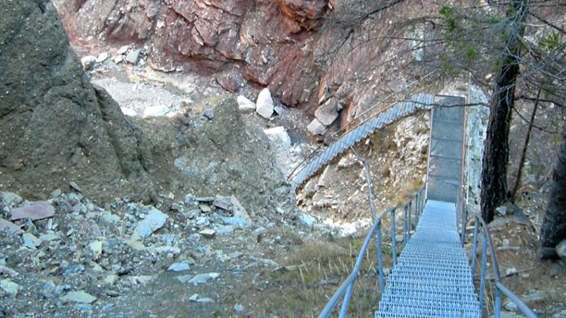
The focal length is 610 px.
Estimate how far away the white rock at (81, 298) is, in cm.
585.4
